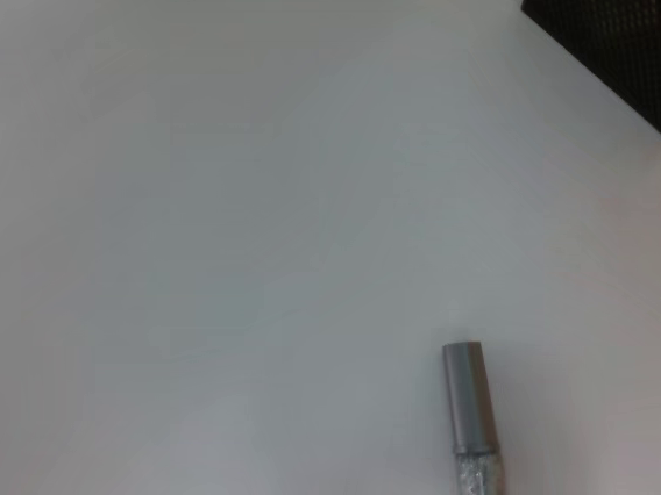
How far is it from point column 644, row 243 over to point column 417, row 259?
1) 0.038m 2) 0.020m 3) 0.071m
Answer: 3
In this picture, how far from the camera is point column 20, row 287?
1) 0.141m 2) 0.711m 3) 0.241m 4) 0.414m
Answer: 3
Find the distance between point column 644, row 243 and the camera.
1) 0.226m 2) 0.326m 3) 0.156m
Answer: 1
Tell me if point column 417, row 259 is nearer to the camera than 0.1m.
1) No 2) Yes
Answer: 1
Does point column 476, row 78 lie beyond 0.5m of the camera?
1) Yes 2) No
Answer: 2
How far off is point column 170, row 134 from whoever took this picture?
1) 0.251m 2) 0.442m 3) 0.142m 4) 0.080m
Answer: 1
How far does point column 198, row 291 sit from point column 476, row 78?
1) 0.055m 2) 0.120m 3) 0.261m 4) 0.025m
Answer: 2
